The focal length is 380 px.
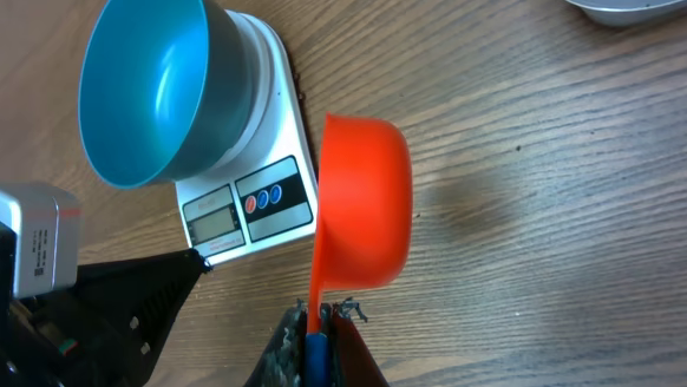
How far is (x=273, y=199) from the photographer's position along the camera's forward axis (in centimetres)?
30.9

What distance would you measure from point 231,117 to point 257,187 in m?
0.067

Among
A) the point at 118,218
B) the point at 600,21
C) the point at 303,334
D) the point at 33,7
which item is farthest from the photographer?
the point at 33,7

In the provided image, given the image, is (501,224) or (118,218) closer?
(501,224)

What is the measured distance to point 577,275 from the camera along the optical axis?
0.717 ft

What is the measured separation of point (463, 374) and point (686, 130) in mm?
182

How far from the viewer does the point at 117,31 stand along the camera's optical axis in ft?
1.030

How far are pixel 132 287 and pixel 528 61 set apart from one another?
26.5cm

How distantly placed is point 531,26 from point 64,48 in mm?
650

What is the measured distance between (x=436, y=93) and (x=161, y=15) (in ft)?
0.784

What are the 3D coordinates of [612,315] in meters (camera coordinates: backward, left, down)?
(-0.210, -0.143, 0.065)

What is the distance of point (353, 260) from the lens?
0.349 ft

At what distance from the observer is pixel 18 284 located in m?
0.144

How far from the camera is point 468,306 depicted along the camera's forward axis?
247mm

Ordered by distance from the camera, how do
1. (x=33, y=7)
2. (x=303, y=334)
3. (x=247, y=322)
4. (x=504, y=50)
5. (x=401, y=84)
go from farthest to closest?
1. (x=33, y=7)
2. (x=247, y=322)
3. (x=401, y=84)
4. (x=504, y=50)
5. (x=303, y=334)

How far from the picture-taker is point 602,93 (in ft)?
0.715

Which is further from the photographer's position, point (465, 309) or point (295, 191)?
point (295, 191)

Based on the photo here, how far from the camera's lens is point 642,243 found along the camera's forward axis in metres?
0.205

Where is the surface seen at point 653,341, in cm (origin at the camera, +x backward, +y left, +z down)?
(-20.1, -15.7, 7.5)

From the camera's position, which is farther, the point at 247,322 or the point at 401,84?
the point at 247,322

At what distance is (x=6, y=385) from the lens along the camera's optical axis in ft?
0.511

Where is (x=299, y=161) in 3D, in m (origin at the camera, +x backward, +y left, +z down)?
(-0.296, 0.035, -0.025)

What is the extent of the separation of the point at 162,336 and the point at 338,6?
27.6 centimetres
